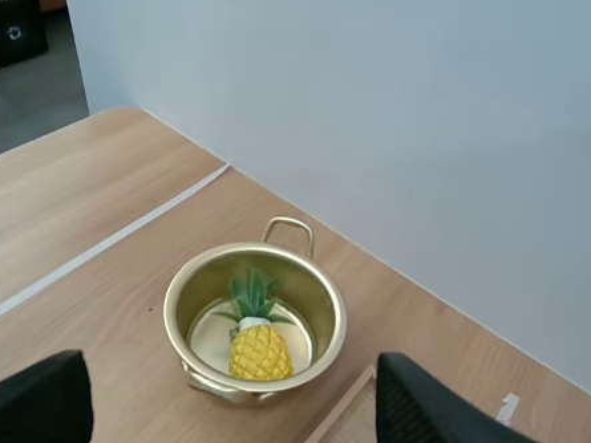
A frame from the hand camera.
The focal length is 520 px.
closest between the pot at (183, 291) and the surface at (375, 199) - The pot at (183, 291)
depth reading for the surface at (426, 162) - 20 inches
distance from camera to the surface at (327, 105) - 22 inches
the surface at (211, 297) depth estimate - 21 inches
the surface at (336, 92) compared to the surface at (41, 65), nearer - The surface at (336, 92)
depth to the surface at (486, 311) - 22 inches
